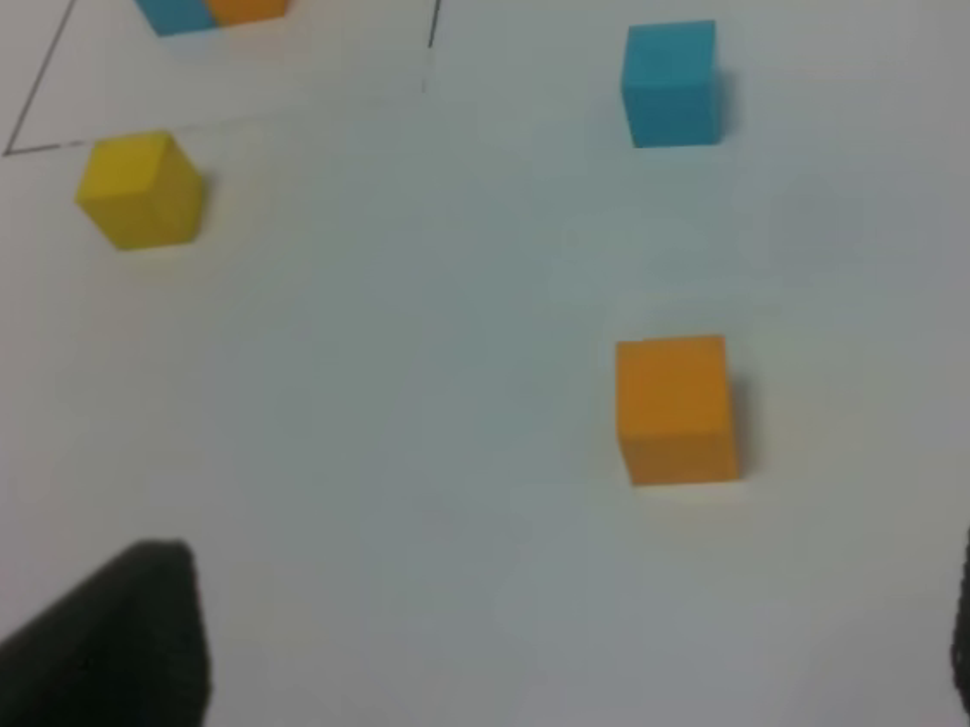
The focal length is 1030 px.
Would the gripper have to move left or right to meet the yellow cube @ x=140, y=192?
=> Left
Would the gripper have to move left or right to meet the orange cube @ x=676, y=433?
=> Right
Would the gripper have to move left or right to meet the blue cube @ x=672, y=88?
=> Right
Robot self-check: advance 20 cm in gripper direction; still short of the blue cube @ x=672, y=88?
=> Yes
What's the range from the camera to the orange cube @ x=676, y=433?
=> Around 35.6 cm
